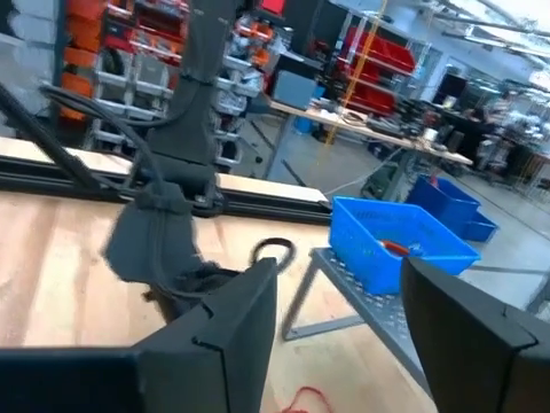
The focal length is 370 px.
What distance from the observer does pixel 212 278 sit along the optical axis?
31.3 cm

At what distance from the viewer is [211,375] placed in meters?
0.054

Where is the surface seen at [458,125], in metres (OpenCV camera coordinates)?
(1.629, -0.715, 3.164)

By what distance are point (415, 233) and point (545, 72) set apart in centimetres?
564.0

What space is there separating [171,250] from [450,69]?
551.8cm

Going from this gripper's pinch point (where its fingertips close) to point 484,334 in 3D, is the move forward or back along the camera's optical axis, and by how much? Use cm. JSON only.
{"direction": "back", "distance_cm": 4.5}

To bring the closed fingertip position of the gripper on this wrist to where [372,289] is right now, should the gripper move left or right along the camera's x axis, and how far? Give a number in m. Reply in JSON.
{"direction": "right", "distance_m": 0.081}

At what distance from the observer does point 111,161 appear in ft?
2.382

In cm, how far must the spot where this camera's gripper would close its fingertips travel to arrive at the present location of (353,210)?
33.3

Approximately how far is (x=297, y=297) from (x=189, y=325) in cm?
39.0

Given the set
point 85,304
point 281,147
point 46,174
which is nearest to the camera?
point 85,304

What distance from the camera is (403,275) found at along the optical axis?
0.101 m

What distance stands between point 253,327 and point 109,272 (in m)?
0.457

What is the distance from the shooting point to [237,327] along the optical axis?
6.6 cm

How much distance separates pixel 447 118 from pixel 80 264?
335.6 centimetres

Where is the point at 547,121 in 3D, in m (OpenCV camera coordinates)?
(3.646, -1.146, 4.680)

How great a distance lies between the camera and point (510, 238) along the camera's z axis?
3.695 meters

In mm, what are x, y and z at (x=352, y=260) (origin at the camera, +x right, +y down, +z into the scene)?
(83, 58, 392)

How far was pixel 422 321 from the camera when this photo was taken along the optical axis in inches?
3.44

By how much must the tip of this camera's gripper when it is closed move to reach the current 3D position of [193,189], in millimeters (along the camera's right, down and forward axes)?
(-95, -34, 247)

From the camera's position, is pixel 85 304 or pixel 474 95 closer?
pixel 85 304

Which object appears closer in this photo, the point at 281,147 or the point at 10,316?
the point at 10,316

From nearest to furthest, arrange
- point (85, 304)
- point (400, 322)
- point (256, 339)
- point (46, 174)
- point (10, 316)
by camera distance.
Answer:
point (256, 339)
point (400, 322)
point (10, 316)
point (85, 304)
point (46, 174)

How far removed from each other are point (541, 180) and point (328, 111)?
13.179 ft

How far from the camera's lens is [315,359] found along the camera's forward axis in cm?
45.8

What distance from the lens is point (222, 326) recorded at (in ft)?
0.215

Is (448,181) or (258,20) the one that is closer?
(258,20)
